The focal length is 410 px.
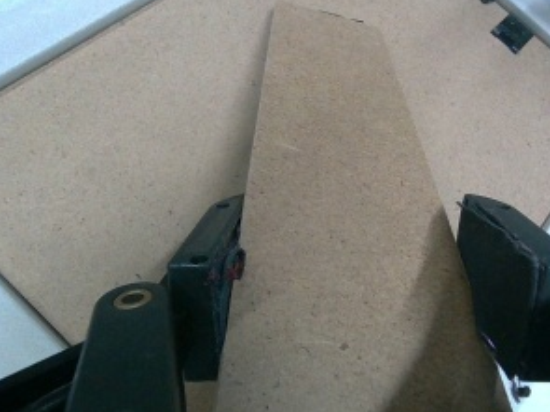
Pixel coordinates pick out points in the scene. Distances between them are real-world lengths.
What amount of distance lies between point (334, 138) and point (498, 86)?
9.8 centimetres

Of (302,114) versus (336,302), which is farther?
(302,114)

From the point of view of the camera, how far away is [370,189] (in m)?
0.091

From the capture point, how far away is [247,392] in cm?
6.2

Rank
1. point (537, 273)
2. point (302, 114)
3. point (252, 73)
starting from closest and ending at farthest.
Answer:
point (537, 273)
point (302, 114)
point (252, 73)

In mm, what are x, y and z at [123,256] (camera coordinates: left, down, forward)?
(38, 13, 108)

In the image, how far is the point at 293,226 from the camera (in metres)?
0.083

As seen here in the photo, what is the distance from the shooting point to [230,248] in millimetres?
77

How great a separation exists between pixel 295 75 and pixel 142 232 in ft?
0.196

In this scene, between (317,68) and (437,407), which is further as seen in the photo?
(317,68)

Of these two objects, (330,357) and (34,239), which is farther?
(34,239)

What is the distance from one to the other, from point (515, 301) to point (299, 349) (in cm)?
3.9

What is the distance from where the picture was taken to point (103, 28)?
13.7 centimetres

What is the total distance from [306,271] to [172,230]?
0.160ft

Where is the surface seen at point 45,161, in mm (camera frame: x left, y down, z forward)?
(61, -12, 116)

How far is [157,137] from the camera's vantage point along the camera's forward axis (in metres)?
0.124

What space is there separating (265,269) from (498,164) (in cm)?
10.7

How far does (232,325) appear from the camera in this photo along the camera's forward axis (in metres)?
0.069

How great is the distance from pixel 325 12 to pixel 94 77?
8.6 centimetres

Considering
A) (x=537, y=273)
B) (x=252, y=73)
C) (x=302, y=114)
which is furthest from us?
(x=252, y=73)

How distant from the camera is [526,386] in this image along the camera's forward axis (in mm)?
122

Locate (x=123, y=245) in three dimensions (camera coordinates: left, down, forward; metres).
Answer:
(0.039, 0.010, 0.109)

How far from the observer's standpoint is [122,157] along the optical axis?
12.0 cm
